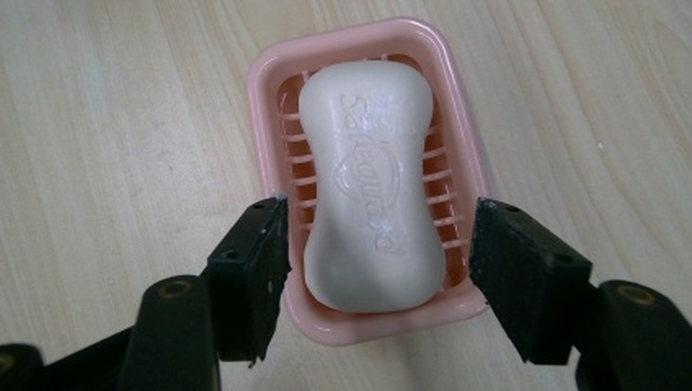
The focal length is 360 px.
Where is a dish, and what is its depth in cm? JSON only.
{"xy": [266, 105], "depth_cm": 14.2}
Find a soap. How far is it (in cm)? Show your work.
Pixel: (371, 188)
Endpoints: (368, 60), (376, 311)
Size in pixels = √((376 − 368)² + (311 − 60)²) = 251 px
Physical size ≈ 9.0 cm
Depth = focal length × physical size / size in pixels = 360 × 9.0 / 251 = 12.9 cm
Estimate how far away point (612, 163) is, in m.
0.167
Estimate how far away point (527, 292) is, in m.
0.073
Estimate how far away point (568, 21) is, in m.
0.176
